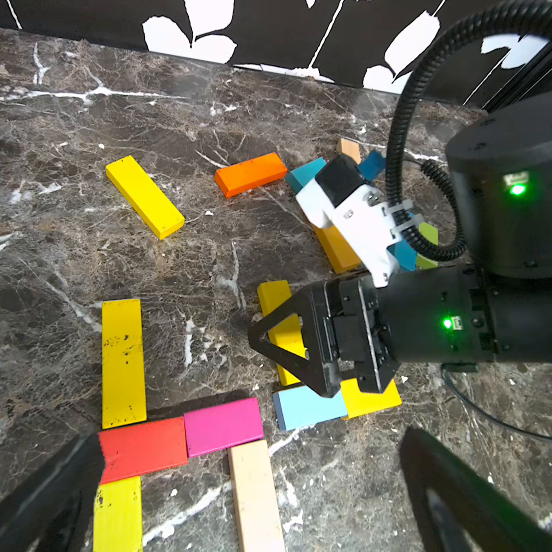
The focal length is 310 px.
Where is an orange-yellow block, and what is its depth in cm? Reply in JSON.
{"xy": [241, 177], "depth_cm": 35.9}
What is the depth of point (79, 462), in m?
0.083
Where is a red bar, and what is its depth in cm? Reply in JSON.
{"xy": [146, 447], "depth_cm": 21.7}
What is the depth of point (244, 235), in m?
0.340
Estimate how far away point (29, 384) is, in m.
0.226
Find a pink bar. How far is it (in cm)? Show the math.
Pixel: (222, 426)
Endpoints: (186, 435), (261, 418)
Size in pixels = sqrt((261 - 186)**2 + (435 - 418)**2) = 77 px
Physical size ~ 5.8 cm
Distance = focal length * physical size / size in pixels = 310 * 5.8 / 77 = 23.4 cm
